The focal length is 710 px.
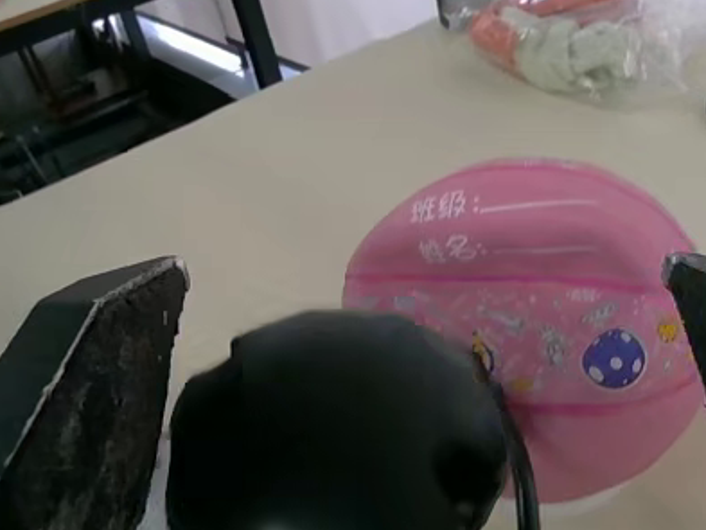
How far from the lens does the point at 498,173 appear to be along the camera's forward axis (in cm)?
32.4

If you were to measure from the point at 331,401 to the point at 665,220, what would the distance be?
262mm

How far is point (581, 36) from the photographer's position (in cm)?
67.0

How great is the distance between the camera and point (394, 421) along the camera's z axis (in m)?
0.079

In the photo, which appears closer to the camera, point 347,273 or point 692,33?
point 347,273

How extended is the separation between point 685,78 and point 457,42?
0.959ft

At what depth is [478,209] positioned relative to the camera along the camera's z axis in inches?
12.24

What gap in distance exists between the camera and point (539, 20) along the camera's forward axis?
71.9cm

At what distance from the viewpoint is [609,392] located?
0.939 ft

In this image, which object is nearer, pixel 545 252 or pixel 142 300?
pixel 142 300

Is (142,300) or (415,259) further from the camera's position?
(415,259)

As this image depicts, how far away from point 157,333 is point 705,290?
71 mm

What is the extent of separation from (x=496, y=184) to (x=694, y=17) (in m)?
0.445

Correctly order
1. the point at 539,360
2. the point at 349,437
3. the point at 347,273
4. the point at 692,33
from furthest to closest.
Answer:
the point at 692,33, the point at 347,273, the point at 539,360, the point at 349,437

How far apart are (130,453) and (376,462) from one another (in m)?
0.028

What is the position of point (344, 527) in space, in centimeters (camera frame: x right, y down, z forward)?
(-0.1, 2.7, 7.2)

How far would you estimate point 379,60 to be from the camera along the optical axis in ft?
2.853

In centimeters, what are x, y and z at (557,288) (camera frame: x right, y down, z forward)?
(8.4, 0.9, 28.7)

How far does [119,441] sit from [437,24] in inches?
36.61

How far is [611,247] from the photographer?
0.291 meters

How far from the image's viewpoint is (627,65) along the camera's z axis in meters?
0.635

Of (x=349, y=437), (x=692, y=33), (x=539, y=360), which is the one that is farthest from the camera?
(x=692, y=33)

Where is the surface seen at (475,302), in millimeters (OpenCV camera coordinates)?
(52, 16, 301)
